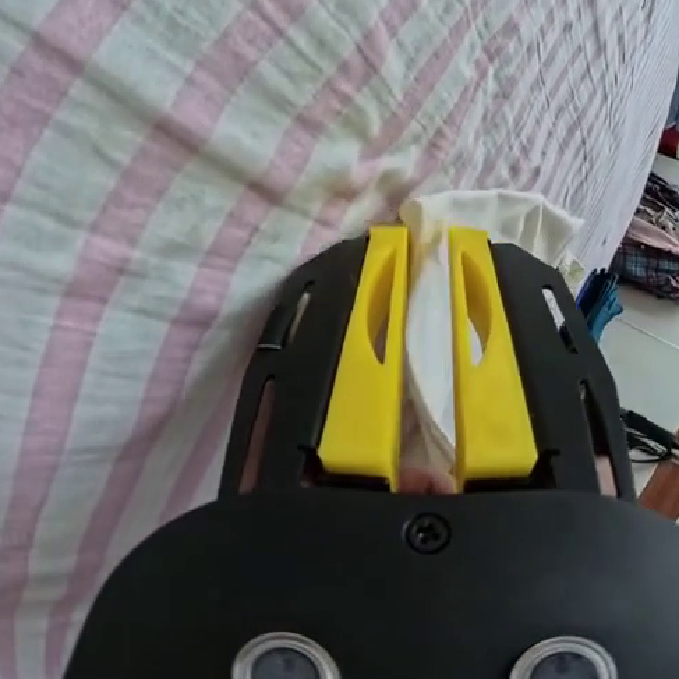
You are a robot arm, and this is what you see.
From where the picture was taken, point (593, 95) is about 11.6 inches away.
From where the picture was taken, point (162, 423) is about 6.0 inches away.
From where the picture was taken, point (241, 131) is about 4.2 inches away.
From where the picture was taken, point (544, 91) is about 9.0 inches away.
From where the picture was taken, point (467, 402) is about 2.9 inches away.
